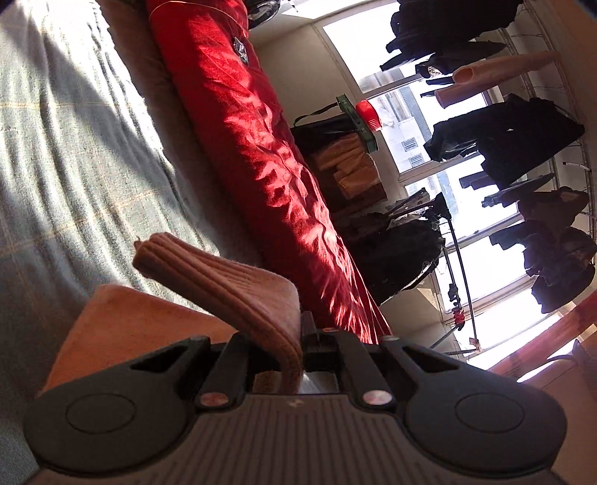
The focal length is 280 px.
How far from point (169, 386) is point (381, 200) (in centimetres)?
179.8

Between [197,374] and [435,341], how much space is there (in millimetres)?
2833

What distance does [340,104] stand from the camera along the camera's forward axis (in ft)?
5.242

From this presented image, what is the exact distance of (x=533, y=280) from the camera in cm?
219.1

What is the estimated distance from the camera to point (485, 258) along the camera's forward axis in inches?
89.74

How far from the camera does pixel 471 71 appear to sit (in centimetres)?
85.3

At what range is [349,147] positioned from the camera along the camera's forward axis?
61.26 inches

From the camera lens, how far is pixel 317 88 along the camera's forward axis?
1925mm

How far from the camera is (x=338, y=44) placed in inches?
69.98

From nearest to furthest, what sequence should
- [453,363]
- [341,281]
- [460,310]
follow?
[453,363] → [341,281] → [460,310]

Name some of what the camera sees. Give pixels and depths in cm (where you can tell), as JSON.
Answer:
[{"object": "tripod", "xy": [455, 284], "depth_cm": 224.7}, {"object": "window", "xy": [429, 157]}]

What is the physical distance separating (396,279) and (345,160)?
758 mm

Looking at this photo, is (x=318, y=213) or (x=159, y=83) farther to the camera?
(x=318, y=213)

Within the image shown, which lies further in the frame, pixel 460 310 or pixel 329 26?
pixel 460 310

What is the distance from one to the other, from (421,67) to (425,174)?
898mm

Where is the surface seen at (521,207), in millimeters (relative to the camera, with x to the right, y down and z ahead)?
(1572, -313, 1440)

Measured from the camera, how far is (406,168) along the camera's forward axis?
6.949 feet

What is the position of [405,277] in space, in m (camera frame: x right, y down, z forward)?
(0.618, 0.137, 1.476)
